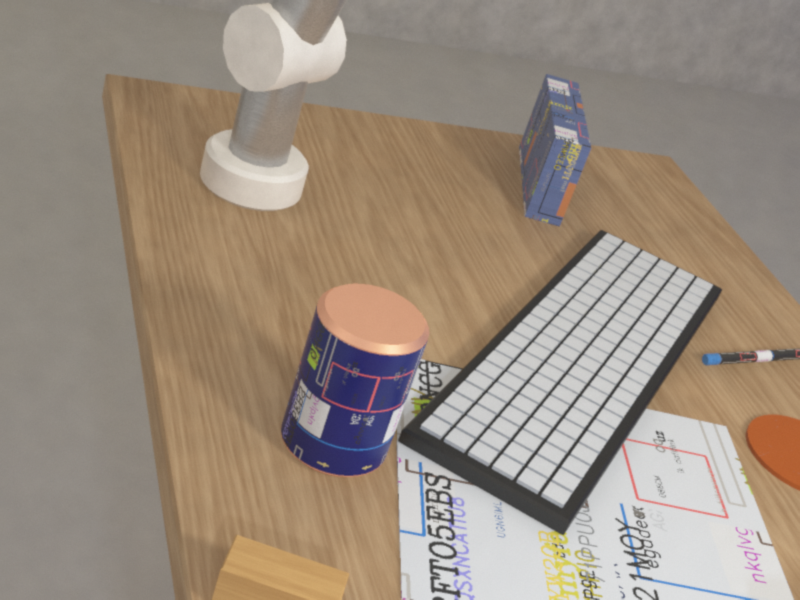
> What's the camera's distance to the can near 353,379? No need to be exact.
Approx. 763 mm
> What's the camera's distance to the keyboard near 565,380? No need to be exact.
Approx. 950 mm
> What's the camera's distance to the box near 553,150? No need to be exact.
Approx. 1172 mm
